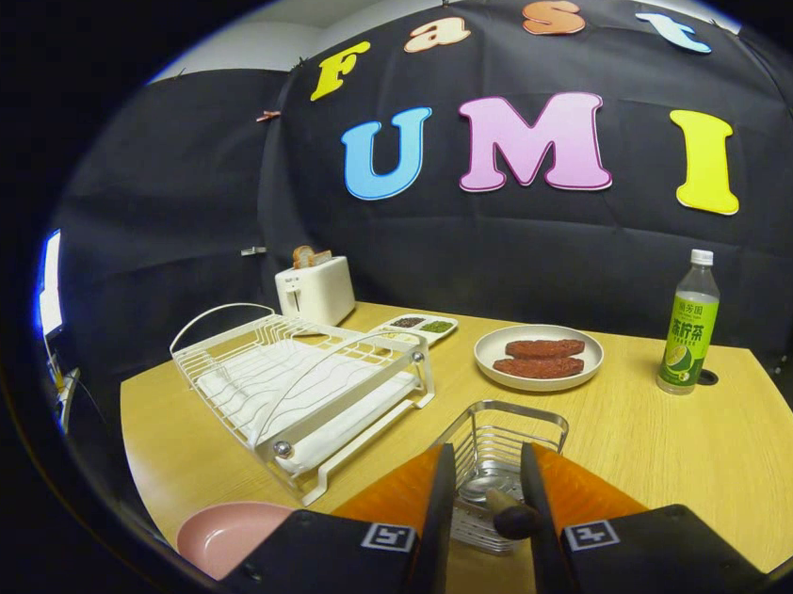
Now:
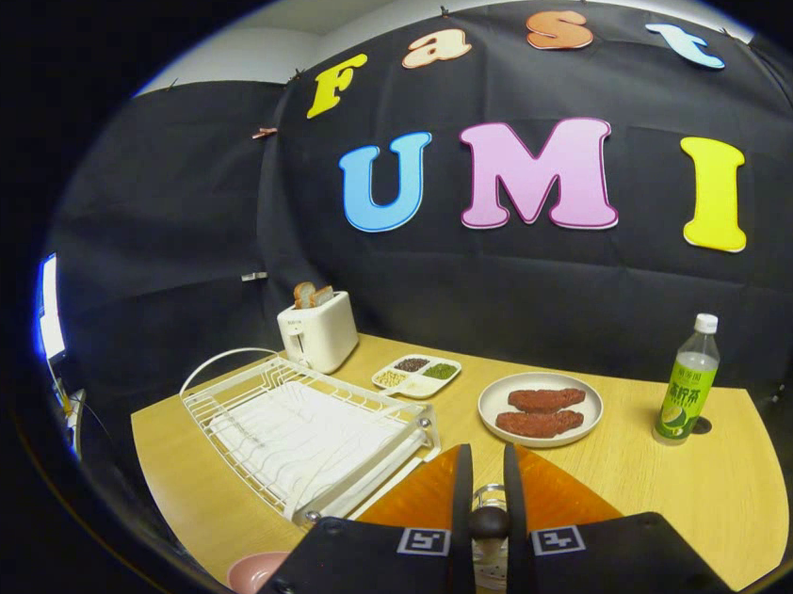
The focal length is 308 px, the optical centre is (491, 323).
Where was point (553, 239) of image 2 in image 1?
[549, 201]
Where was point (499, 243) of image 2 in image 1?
[496, 206]
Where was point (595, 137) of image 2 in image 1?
[588, 109]
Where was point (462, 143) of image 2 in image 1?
[461, 115]
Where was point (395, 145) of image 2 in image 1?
[396, 120]
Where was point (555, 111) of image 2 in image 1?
[549, 86]
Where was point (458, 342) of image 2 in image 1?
[454, 304]
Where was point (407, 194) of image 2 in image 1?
[407, 163]
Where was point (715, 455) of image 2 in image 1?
[727, 405]
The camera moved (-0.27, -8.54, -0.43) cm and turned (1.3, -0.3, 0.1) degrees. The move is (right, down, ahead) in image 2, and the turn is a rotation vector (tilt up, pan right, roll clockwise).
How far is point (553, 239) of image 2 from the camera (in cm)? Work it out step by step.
In image 1: (549, 201)
Lens distortion: too large to triangulate
Depth by eye ~ 60.0 cm
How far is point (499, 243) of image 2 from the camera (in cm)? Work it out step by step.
In image 1: (496, 206)
Lens distortion: too large to triangulate
Depth by eye ~ 63.8 cm
